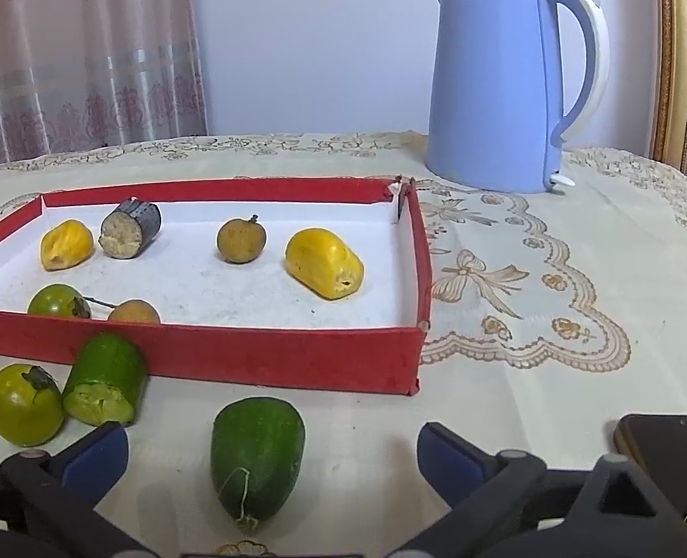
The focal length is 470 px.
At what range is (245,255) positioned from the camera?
0.30 meters

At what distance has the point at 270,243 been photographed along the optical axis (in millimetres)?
330

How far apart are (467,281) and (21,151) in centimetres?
113.1

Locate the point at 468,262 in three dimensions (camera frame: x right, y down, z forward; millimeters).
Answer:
(84, -12, 312)

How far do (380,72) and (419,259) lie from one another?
3.357ft

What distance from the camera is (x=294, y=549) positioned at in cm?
13.3

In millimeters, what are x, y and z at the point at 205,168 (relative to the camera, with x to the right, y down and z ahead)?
(-155, -128, 518)

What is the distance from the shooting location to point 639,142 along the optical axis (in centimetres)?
87.1

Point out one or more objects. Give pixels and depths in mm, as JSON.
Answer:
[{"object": "table", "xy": [571, 367], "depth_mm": 218}]

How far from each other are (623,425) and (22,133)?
4.089 ft

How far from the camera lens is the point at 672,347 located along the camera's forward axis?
23.3 centimetres

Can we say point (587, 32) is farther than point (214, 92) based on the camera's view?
No

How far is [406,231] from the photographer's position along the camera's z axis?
0.31 m

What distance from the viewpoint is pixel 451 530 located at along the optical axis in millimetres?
64

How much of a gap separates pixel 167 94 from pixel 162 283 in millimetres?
1230

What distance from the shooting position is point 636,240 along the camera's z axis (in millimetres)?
366

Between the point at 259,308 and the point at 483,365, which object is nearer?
the point at 483,365

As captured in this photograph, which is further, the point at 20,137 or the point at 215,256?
the point at 20,137
